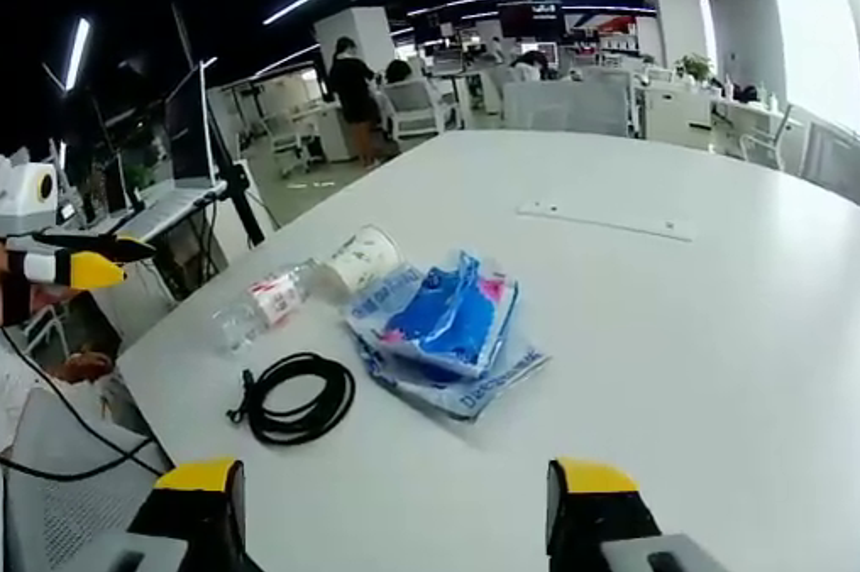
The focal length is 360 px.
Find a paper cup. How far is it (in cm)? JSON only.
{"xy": [371, 254], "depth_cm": 43.0}
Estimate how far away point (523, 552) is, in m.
0.176
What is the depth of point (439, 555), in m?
0.190
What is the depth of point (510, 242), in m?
0.467
